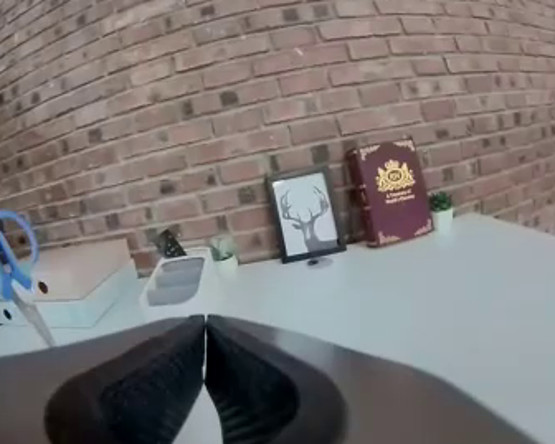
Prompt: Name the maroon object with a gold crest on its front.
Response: A maroon book

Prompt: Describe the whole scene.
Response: A white tabletop stands in front of a brick wall, with a dark gripper in the foreground. On the left are blue-handled scissors, boxes and a white organizer with compartments. Farther right are a framed picture of a deer, a maroon book with gold decoration and a small potted plant.

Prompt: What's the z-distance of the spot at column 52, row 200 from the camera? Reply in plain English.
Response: Estimated at 517 mm.

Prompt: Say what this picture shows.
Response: A gripper faces a white table holding a framed deer picture, a maroon book, small plants, boxes and blue-handled scissors against a brick wall.

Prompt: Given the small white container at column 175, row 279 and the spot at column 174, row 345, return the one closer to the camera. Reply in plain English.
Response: The closer one is the spot at column 174, row 345.

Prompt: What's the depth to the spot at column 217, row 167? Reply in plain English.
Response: Maybe 569 mm.

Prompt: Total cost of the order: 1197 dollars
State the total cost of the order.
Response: The total cost of the order is 1197 dollars.

